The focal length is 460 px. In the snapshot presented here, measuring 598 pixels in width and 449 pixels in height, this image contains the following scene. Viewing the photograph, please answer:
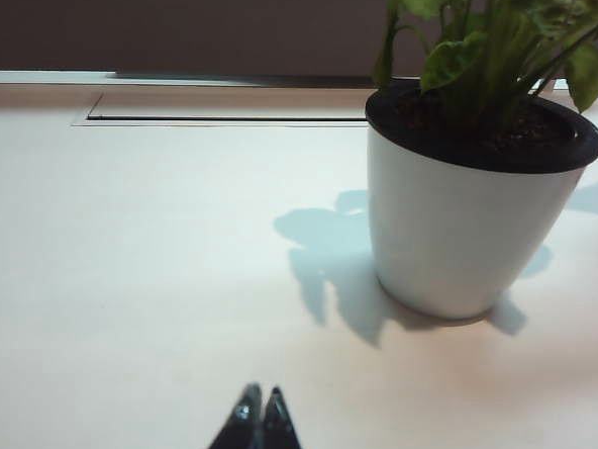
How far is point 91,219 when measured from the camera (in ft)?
1.25

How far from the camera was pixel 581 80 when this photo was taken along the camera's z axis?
0.25 m

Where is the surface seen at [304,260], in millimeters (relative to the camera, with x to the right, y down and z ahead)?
(4, 27, 350)

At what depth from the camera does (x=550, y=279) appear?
13.60 inches

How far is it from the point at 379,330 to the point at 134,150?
33.0 centimetres

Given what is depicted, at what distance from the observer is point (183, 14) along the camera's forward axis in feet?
2.06

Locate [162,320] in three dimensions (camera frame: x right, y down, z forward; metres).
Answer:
(-0.087, 0.060, 0.294)

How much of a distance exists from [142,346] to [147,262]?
79 mm

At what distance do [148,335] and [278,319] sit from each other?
0.08 metres

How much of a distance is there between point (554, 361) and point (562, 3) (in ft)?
0.67

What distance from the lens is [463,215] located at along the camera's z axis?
23.8cm

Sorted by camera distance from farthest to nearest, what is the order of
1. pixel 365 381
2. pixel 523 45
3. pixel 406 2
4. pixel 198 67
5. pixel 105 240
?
pixel 198 67 > pixel 105 240 > pixel 365 381 > pixel 523 45 > pixel 406 2

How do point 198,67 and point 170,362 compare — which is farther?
point 198,67

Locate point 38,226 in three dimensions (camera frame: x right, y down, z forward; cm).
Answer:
(-20.5, 0.1, 36.9)

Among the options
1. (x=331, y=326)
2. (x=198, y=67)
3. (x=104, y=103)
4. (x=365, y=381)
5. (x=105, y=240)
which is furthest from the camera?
(x=198, y=67)

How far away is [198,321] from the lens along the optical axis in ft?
0.97

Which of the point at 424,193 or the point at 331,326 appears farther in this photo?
the point at 331,326

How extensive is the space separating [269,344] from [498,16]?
21.7 centimetres

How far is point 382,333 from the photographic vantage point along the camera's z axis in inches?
11.51

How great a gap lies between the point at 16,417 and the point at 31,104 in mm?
458

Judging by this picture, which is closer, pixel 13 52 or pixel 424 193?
pixel 424 193

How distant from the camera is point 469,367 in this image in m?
0.27

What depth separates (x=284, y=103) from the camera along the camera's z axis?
63.0cm
